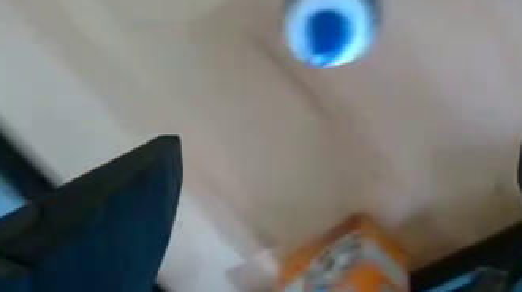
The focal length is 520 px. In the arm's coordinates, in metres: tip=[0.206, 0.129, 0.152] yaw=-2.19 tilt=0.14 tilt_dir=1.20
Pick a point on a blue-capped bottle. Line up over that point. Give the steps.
Blue-capped bottle: at (326, 27)
Where the gripper would land: (367, 48)
Error right in the picture ~ -0.014 m
Error up in the picture ~ 0.008 m
Picture right, in the arm's axes = (cos(yaw), sin(yaw)) = (cos(-2.19), sin(-2.19)) = (-0.580, -0.814)
Picture up, in the arm's axes = (-sin(yaw), cos(yaw)) = (0.814, -0.580)
Move = error right * picture right + error up * picture up = -0.014 * (-0.580, -0.814) + 0.008 * (0.814, -0.580) = (0.015, 0.007) m
Target = tip + move = (0.206, 0.129) + (0.015, 0.007) = (0.221, 0.136) m
Distance to move = sqrt(0.015**2 + 0.007**2) = 0.017 m
Lined up before moving (within 0.02 m)? 0.017 < 0.02, so yes
